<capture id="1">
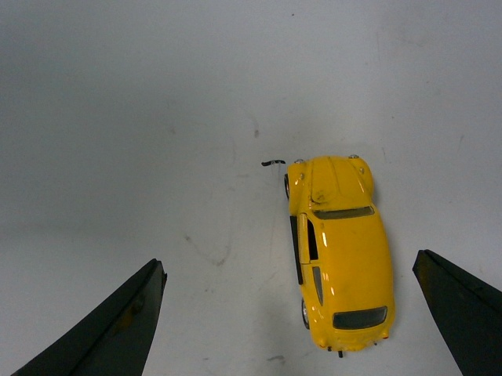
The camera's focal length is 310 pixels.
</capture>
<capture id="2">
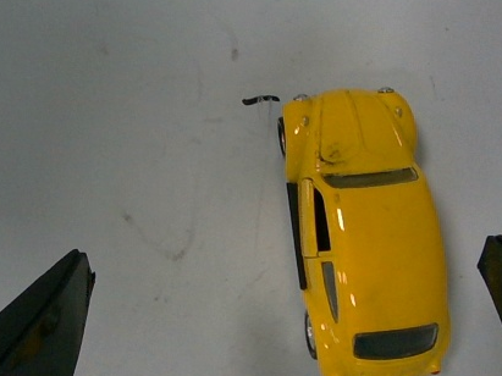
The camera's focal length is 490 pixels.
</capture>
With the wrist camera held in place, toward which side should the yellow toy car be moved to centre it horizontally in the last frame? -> left
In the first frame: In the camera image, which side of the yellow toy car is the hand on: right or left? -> left
